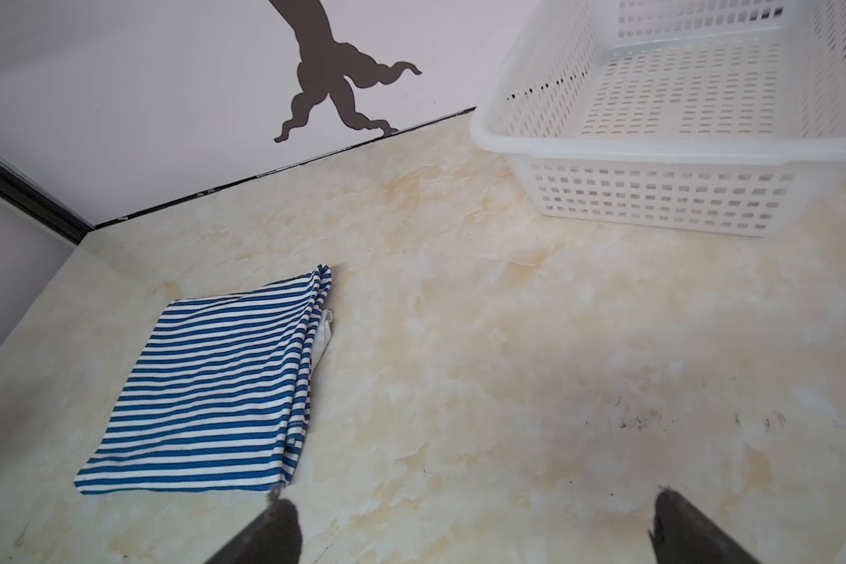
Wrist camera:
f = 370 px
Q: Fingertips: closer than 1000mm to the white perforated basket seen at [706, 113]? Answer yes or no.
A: yes
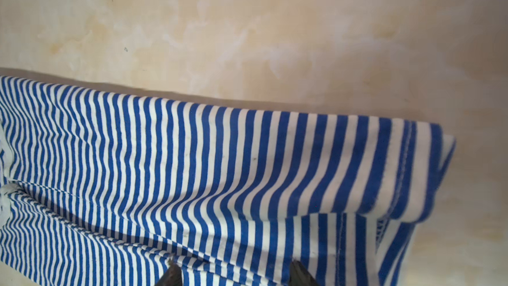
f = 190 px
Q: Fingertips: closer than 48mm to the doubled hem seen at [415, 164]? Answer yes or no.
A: no
